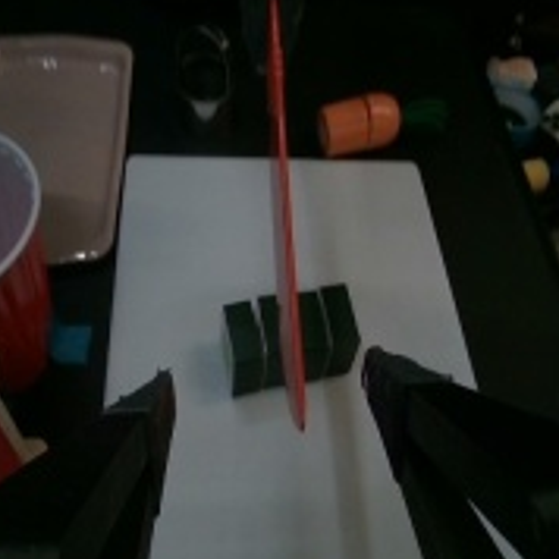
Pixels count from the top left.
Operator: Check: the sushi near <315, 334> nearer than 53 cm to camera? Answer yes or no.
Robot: yes
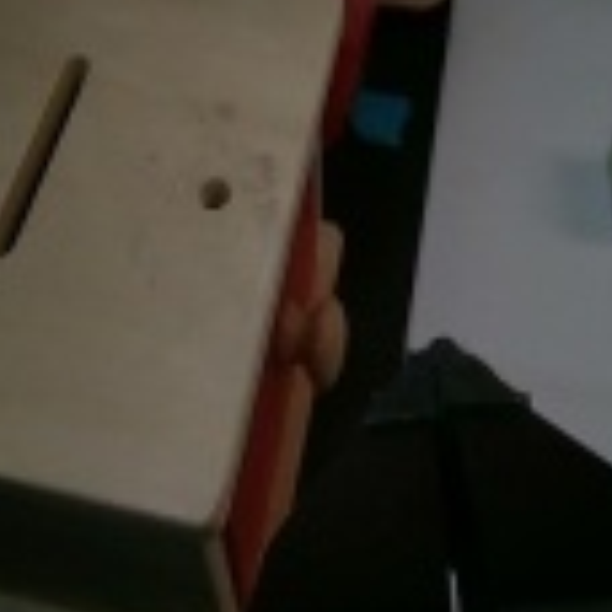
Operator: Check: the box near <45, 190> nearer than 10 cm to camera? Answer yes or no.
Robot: no
